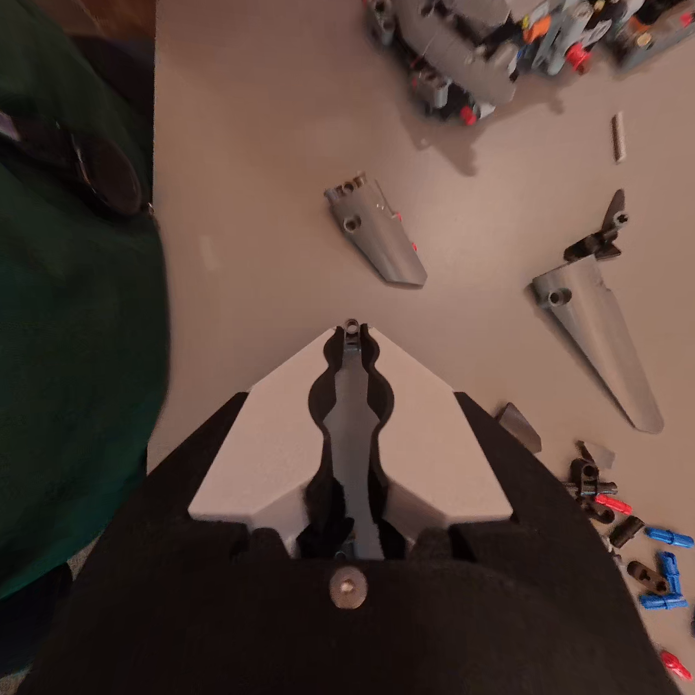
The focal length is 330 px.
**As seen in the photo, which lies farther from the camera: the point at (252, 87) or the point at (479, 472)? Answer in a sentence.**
In this photo, of the point at (252, 87) and the point at (479, 472), the more distant one is the point at (252, 87).

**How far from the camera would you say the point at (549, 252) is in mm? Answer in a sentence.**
The camera sees the point at (549, 252) at a depth of 161 mm.

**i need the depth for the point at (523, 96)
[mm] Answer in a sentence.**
Seen from the camera, the point at (523, 96) lies at a depth of 173 mm.

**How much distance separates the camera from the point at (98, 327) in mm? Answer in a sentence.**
The point at (98, 327) lies at roughly 140 mm from the camera.

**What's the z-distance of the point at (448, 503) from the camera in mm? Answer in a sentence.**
The distance between the lens and the point at (448, 503) is 64 mm.

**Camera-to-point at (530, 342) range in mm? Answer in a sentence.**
The point at (530, 342) has a depth from the camera of 156 mm.

